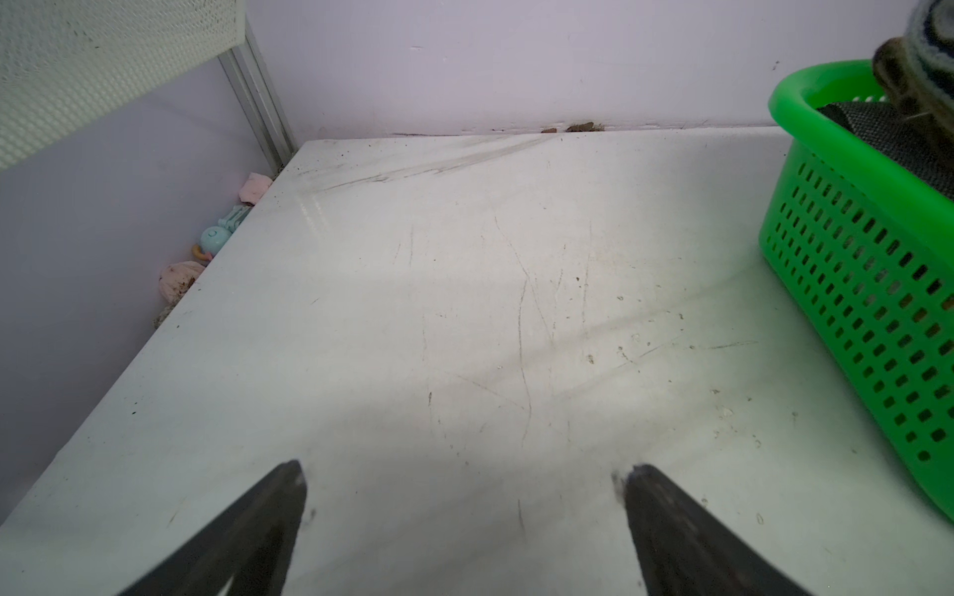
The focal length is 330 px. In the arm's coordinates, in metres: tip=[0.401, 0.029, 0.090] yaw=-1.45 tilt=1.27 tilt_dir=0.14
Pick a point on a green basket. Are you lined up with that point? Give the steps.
Green basket: at (856, 237)
Spot straight below the gripper: (483, 543)
Gap right in the picture ≈ 0.188 m
Gap up in the picture ≈ 0.100 m
Picture right, in the arm's axes = (cos(yaw), sin(yaw)) = (cos(-1.45), sin(-1.45)) = (0.121, -0.993)
Picture up, in the arm's axes = (-sin(yaw), cos(yaw)) = (0.993, 0.121)
Move = gap right × picture right + gap up × picture up = 0.188 × (0.121, -0.993) + 0.100 × (0.993, 0.121) = (0.122, -0.175) m
New position = tip + move = (0.401, 0.029) + (0.122, -0.175) = (0.523, -0.146) m
Distance to move = √(0.122² + (-0.175)²) = 0.213 m
Lined up (within 0.02 m)? 0.213 ≥ 0.02, so no
